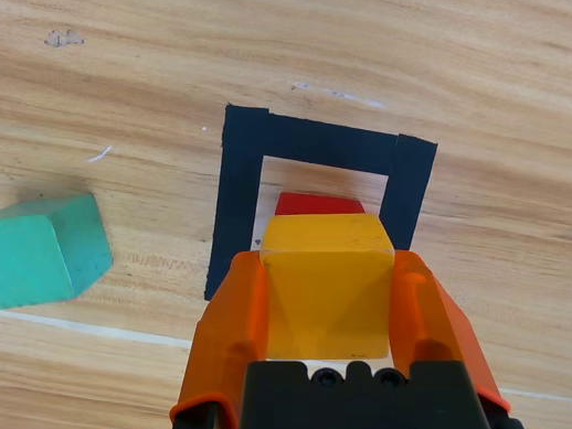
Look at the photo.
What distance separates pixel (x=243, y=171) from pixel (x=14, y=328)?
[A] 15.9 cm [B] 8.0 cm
[A] 15.9 cm
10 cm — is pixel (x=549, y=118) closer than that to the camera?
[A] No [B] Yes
[A] No
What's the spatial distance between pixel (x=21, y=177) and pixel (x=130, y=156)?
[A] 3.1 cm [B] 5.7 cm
[B] 5.7 cm
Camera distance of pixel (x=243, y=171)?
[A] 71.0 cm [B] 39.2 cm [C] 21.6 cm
[C] 21.6 cm
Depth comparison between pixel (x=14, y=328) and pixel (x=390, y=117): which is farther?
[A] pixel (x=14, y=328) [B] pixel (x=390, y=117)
[A] pixel (x=14, y=328)
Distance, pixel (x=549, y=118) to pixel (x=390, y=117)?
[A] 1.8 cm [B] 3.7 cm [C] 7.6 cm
[C] 7.6 cm
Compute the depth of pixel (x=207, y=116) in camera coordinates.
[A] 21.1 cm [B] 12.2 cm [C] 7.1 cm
[A] 21.1 cm
